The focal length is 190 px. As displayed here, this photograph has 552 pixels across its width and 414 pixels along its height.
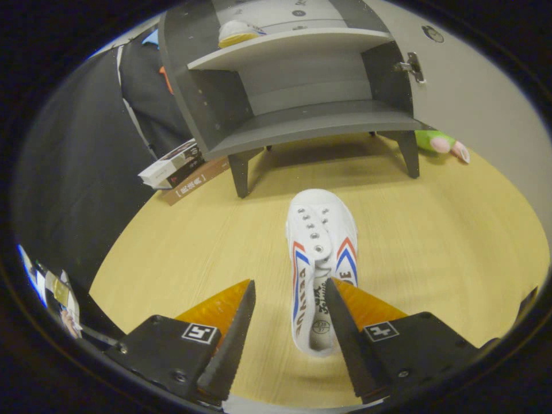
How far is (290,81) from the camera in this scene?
15.69 inches

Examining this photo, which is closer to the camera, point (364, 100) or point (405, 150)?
point (405, 150)

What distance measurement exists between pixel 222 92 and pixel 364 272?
45.0cm

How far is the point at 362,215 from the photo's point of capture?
0.263 meters

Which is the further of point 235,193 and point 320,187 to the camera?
point 235,193

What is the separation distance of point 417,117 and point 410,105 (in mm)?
55

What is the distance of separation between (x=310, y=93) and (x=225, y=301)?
21.29 inches

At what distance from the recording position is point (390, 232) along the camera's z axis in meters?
0.224

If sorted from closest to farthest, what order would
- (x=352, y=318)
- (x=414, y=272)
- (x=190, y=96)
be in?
(x=352, y=318) < (x=414, y=272) < (x=190, y=96)

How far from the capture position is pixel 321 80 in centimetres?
38.3

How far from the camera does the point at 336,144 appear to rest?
505 millimetres

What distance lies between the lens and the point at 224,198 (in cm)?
41.0

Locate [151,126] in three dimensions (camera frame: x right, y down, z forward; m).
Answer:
(-0.636, -0.476, 0.716)

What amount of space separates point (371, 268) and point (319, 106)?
1.353 feet

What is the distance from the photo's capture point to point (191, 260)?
28.4cm

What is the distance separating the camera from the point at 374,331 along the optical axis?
0.059m

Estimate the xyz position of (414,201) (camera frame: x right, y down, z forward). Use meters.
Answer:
(0.231, -0.013, 0.254)
